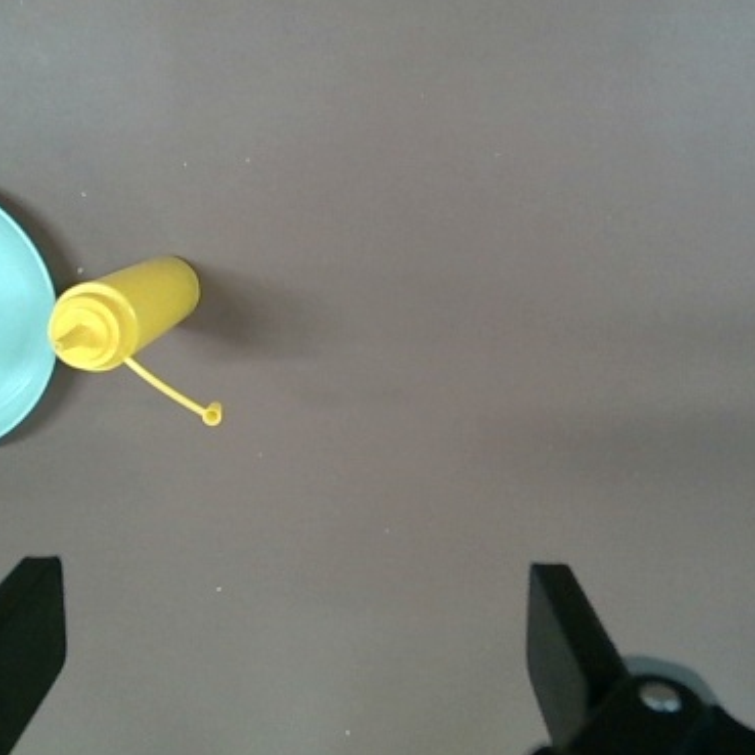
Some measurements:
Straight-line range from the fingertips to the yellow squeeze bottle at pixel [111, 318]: 27 centimeters.
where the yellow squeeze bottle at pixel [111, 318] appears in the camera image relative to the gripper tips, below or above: Above.
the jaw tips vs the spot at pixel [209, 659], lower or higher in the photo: Higher.
